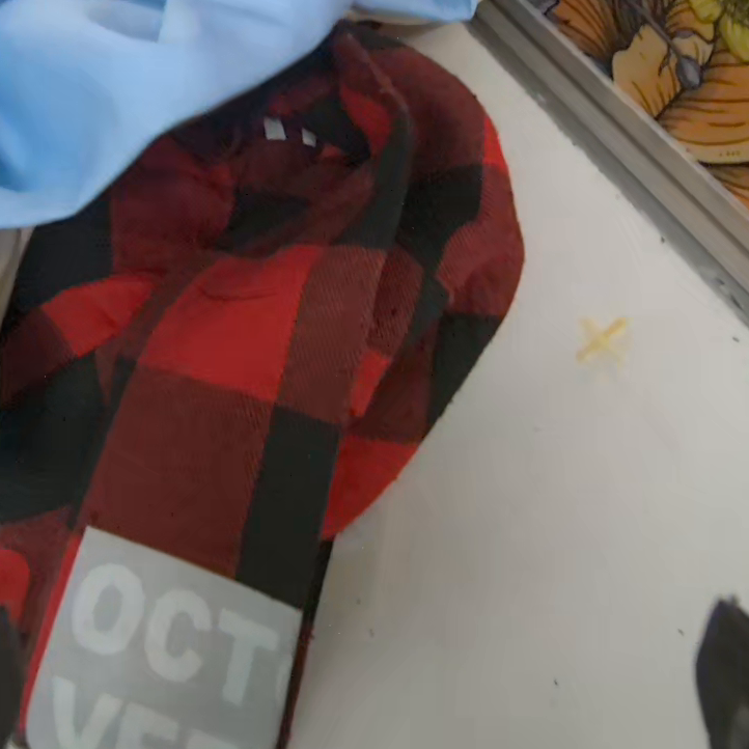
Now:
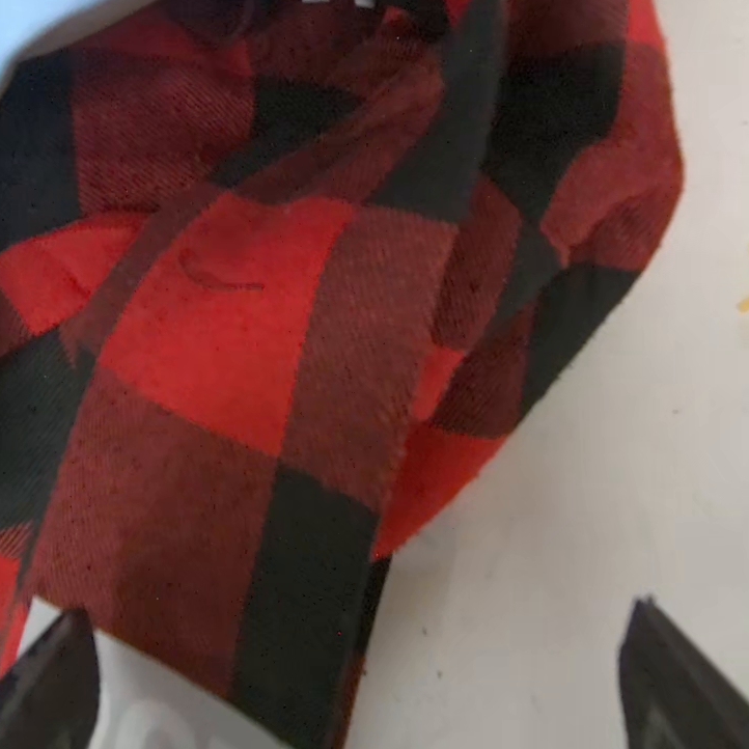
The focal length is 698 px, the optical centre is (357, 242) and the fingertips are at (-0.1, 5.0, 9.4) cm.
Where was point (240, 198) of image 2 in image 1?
[237, 256]
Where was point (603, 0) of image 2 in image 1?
[468, 139]
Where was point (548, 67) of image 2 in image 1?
[434, 179]
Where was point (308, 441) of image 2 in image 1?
[295, 389]
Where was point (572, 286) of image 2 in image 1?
[457, 332]
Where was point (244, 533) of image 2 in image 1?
[249, 457]
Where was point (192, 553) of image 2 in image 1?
[210, 476]
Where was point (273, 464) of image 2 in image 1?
[271, 407]
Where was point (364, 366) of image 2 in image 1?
[332, 338]
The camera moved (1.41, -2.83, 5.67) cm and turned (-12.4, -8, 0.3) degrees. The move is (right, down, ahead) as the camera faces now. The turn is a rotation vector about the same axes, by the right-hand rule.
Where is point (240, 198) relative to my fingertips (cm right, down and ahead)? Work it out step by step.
In image 1: (237, 256)
Lens distortion: small
Without the rotation = (237, 256) rotated by (12.4, 8, -0.3) degrees = (334, 104)
Shift in x = 334 - 240 = 94 px
Pixels from centre = 334 - 357 = -23 px
Depth = (focal length * move right - pixels from centre * move ahead) / shift = (698 * 1.41 - (-23) * 5.67) / 94 = (984.18 - (-130.41)) / 94 = 1114.59 / 94 = 11.9 cm
Right of the camera = (x - centre x) * depth / focal length = (240 - 357) * 11.9 / 698 = -2.0 cm
Down from the camera = (y - centre y) * depth / focal length = (198 - 242) * 11.9 / 698 = -0.8 cm
From the fingertips = (right, down, depth) - fingertips = (-2.0, -0.8, 11.9) - (-0.1, 5.0, 9.4) = (-1.9, -5.8, 2.5) cm
Between the fingers? no
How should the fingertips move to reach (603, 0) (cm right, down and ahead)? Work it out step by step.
In image 1: (468, 139)
Lens distortion: small, but non-square pixels can throw off triangulation
Depth by eye: about 12.3 cm
Right of the camera: about 4.3 cm
Down from the camera: about -4.0 cm
From the fingertips = (right, down, depth) - fingertips = (4.3, -4.0, 12.3) - (-0.1, 5.0, 9.4) = (4.4, -9.0, 2.9) cm
Between the fingers? no
